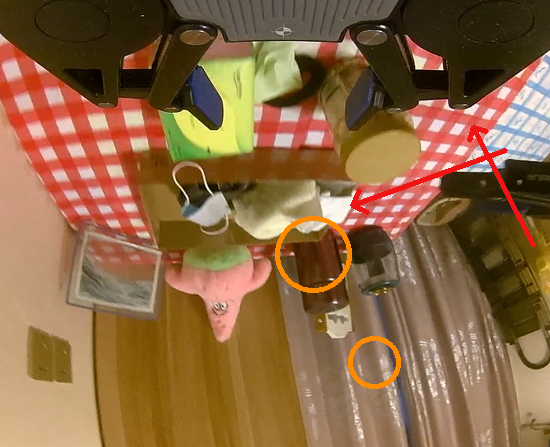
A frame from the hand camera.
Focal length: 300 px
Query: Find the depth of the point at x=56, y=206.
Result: 49.2 centimetres.
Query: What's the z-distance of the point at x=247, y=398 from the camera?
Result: 64.0 centimetres.
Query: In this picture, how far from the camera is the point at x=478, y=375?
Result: 152.9 centimetres.
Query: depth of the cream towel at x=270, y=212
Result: 46.3 centimetres.
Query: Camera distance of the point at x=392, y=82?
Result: 7.6 centimetres.
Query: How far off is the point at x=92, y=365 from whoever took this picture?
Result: 58.8 centimetres.
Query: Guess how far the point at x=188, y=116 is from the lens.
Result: 27.5 centimetres.
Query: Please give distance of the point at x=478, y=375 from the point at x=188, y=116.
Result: 227.3 centimetres.
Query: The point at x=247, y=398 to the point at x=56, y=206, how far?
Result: 60.4 centimetres.
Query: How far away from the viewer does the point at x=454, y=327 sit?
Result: 169.6 centimetres.
